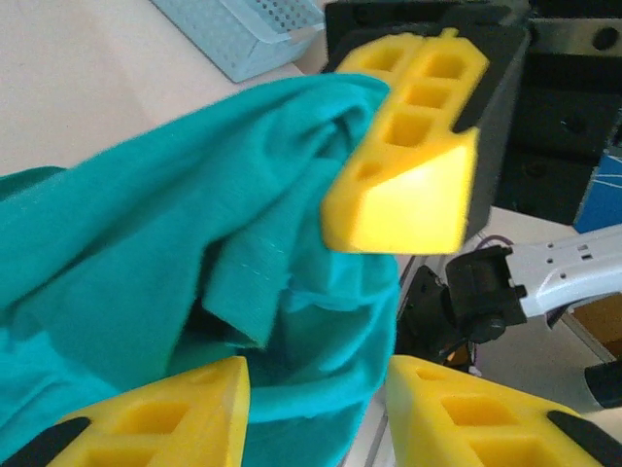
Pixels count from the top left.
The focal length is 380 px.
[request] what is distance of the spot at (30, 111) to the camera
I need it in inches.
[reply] 14.0 in
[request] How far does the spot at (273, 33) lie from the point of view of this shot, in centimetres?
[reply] 66.3 cm
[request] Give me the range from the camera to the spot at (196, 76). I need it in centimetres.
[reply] 50.7 cm
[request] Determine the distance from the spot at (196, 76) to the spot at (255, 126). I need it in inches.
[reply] 19.2 in
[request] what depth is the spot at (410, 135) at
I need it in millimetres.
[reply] 92 mm
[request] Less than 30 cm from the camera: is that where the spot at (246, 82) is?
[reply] no
